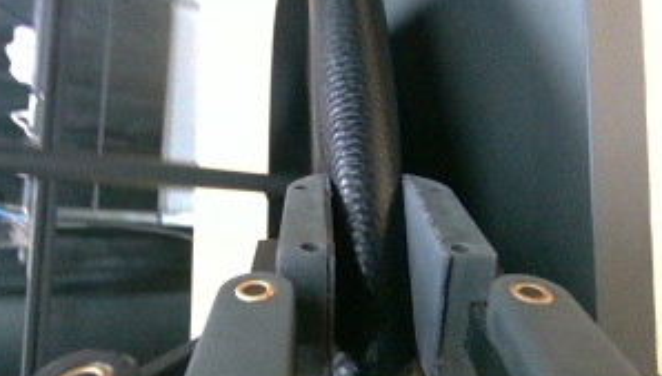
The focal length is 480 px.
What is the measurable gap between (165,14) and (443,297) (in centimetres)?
153.2

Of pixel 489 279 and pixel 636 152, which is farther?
pixel 636 152

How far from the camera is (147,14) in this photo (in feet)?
4.574

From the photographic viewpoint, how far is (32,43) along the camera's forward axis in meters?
1.258

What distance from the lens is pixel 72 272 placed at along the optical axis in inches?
50.54

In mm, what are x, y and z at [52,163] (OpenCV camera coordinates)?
(-102, -9, 173)

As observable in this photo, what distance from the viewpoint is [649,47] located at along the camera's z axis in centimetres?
12.6

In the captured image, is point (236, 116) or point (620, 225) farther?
point (236, 116)

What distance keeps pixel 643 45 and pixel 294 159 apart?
133 mm

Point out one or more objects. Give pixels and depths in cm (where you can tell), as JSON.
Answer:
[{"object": "thin dark rod", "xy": [69, 165], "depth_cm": 17.5}, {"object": "black tray", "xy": [503, 90]}]

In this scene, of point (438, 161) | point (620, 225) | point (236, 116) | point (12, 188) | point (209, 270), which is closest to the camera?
point (620, 225)

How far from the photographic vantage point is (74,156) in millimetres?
177

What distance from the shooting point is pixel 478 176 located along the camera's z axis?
15.2 centimetres

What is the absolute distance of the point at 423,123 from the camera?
7.16 inches

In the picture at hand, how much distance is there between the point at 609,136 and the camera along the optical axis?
4.48 inches

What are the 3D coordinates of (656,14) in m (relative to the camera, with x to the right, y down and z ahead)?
(0.083, -0.045, 0.125)

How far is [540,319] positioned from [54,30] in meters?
1.503

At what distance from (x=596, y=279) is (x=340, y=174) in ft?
0.201
